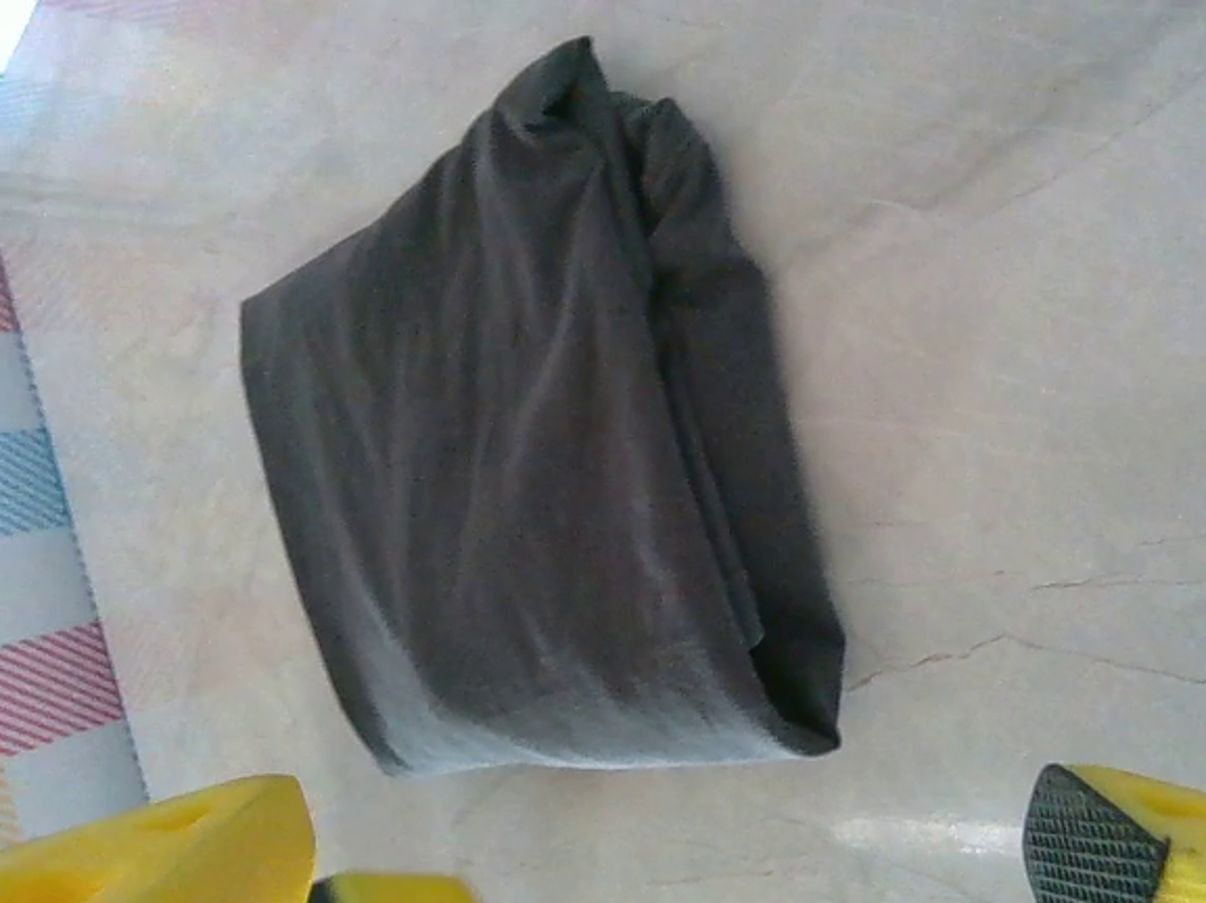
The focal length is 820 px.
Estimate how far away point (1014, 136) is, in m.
0.198
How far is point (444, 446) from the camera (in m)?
0.290
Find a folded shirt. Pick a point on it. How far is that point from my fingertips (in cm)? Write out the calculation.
Where the fingertips would meet: pixel (668, 814), depth ~ 9.3 cm
Folded shirt: pixel (519, 481), depth ~ 25.8 cm
Ahead = object depth - fingertip depth = 25.8 - 9.3 = 16.5 cm
Right of the fingertips ~ -4.4 cm
Down from the fingertips ~ -4.2 cm
Straight-line distance = sqrt(ahead**2 + right**2 + down**2) = sqrt(16.5**2 + (-4.4)**2 + (-4.2)**2) = 17.6 cm
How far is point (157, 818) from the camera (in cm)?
7.9
